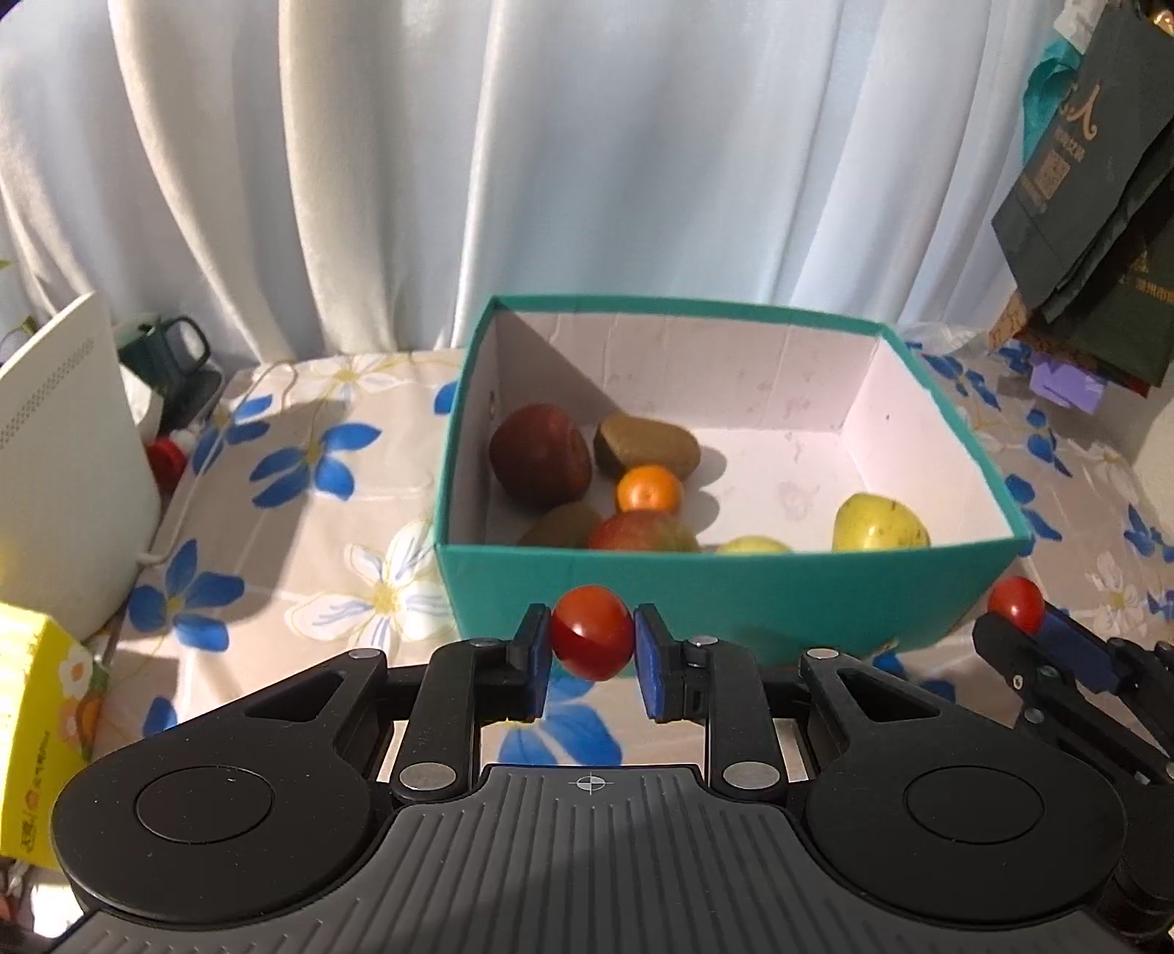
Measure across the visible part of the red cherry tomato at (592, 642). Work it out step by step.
True size ≈ 2.5 cm
Edges: (592, 585), (592, 681)
Apparent size = 681 - 585 = 96 px
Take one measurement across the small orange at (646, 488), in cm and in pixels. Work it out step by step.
True size ≈ 4.0 cm
Edges: (615, 487), (683, 491)
Apparent size = √((683 - 615)² + (491 - 487)²) = 68 px
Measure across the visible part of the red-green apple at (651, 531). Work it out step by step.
True size ≈ 4.7 cm
Edges: (594, 530), (691, 532)
Apparent size = √((691 - 594)² + (532 - 530)²) = 97 px
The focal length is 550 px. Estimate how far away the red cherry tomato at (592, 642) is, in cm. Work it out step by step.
Distance from the camera = focal length · true size / apparent size = 550 · 2.5 / 96 = 14.3 cm
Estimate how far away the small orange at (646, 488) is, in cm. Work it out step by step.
Distance from the camera = focal length · true size / apparent size = 550 · 4.0 / 68 = 32.4 cm
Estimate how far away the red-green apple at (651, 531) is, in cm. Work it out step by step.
Distance from the camera = focal length · true size / apparent size = 550 · 4.7 / 97 = 26.6 cm
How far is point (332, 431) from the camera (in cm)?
39.4
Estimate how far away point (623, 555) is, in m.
0.193
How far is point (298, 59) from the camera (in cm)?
24.8
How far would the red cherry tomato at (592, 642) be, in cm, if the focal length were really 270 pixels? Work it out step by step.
Distance from the camera = focal length · true size / apparent size = 270 · 2.5 / 96 = 7.0 cm
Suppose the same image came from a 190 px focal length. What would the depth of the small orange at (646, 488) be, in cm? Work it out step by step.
Distance from the camera = focal length · true size / apparent size = 190 · 4.0 / 68 = 11.2 cm
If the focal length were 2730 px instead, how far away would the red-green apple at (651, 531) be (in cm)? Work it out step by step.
Distance from the camera = focal length · true size / apparent size = 2730 · 4.7 / 97 = 132.3 cm
